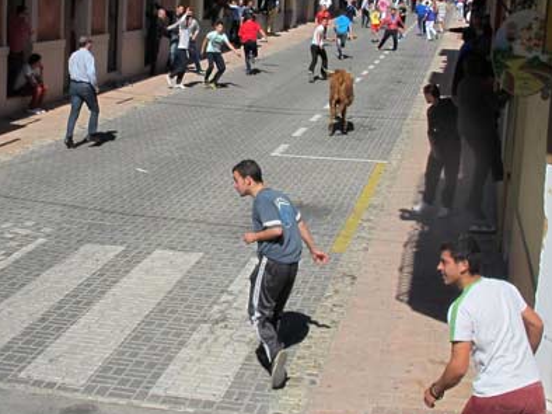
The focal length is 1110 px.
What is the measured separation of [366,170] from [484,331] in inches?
444

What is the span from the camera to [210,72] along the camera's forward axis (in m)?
26.6

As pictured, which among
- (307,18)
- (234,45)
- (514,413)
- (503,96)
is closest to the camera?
(514,413)

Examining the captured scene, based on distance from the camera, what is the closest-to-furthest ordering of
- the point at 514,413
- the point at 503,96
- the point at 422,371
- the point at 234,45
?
the point at 514,413
the point at 422,371
the point at 503,96
the point at 234,45

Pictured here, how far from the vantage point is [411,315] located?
9955 mm

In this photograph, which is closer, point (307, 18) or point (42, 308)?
point (42, 308)

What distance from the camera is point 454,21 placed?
161 ft

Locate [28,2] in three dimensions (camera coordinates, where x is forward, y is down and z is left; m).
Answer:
(21.56, -4.04, 4.88)

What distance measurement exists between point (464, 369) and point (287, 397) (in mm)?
2687

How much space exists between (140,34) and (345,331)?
20.3 meters

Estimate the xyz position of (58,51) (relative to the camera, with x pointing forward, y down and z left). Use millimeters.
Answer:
(23090, -3278, 4595)

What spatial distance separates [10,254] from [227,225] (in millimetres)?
2741

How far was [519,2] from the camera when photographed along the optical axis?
10.7 meters

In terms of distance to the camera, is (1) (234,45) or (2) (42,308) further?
(1) (234,45)

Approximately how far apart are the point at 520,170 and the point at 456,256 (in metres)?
4.58

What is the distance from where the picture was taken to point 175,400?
25.8 feet

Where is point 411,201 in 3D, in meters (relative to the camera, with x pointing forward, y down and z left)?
(14.73, -0.08, -1.77)

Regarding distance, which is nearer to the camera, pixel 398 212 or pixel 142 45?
pixel 398 212

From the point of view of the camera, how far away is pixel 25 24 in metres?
20.8

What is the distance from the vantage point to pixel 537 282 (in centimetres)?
746

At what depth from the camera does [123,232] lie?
40.5 ft

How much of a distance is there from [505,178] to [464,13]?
35.6 metres

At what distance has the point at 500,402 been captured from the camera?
18.1ft
